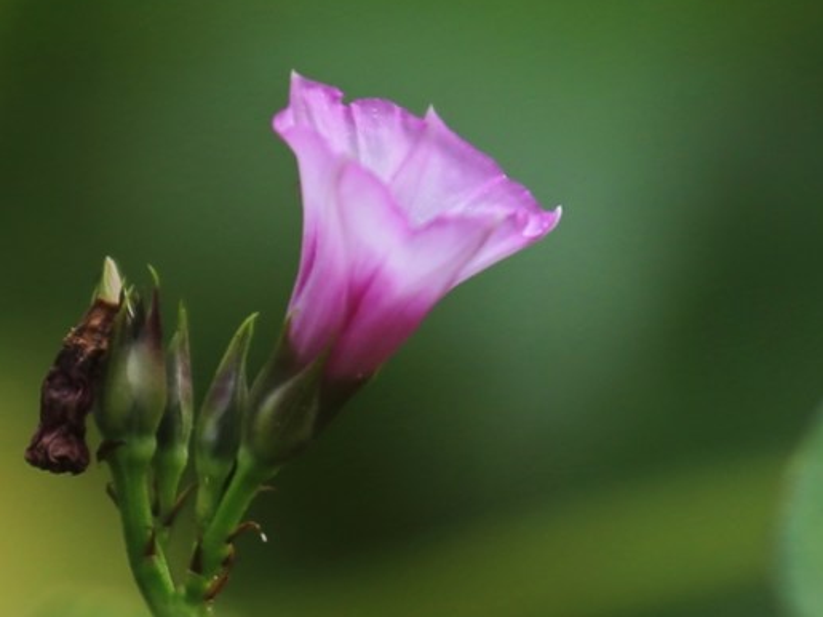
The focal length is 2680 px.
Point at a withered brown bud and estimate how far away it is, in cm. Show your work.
Location: (75, 386)
Opposite edges: (48, 470), (112, 264)
Apparent span = √((112 − 48)² + (470 − 264)²) = 216 px
Real span ≈ 1.3 cm
Depth = focal length × real span / apparent span = 2680 × 1.3 / 216 = 16.1 cm
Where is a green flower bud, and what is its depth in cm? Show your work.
Location: (221, 421)
Opposite edges: (200, 521), (248, 317)
Apparent span = √((248 − 200)² + (521 − 317)²) = 210 px
Real span ≈ 1.2 cm
Depth = focal length × real span / apparent span = 2680 × 1.2 / 210 = 15.3 cm
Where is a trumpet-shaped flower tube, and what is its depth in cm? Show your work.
Location: (387, 224)
Opposite edges: (349, 381), (416, 115)
Apparent span = √((416 − 349)² + (381 − 115)²) = 274 px
Real span ≈ 1.6 cm
Depth = focal length × real span / apparent span = 2680 × 1.6 / 274 = 15.6 cm
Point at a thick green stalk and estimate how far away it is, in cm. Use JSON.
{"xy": [152, 555], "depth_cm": 14.9}
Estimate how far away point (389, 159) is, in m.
0.154
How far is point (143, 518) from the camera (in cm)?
15.2
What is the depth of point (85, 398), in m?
0.157
